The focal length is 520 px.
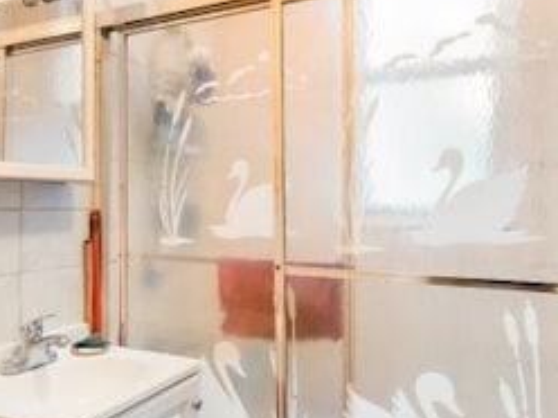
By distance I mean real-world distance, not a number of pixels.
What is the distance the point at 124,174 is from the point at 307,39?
2.47 ft

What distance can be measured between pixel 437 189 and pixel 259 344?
0.68m

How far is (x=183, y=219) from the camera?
166cm

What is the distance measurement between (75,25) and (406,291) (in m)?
1.22

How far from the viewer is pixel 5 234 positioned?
1.41m

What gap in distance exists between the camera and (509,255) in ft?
4.00

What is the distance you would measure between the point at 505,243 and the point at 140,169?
1.13 metres

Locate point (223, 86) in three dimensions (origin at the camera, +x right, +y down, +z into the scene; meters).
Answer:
(-0.17, -0.37, 1.60)

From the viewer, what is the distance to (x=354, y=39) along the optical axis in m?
1.40

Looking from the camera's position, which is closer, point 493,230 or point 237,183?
point 493,230

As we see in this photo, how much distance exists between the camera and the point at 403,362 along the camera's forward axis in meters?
1.35

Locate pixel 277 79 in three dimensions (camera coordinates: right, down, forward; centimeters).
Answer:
(0, -36, 148)

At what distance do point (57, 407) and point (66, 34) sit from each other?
105cm

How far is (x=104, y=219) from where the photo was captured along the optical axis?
171 centimetres

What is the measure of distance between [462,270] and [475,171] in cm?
24

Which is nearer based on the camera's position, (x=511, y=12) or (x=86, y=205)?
(x=511, y=12)

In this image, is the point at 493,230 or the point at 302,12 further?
the point at 302,12

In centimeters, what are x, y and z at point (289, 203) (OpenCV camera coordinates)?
(3, -1, 148)

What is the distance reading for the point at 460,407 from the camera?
127cm

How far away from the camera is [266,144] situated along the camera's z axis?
152cm

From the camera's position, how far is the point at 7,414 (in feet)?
3.53
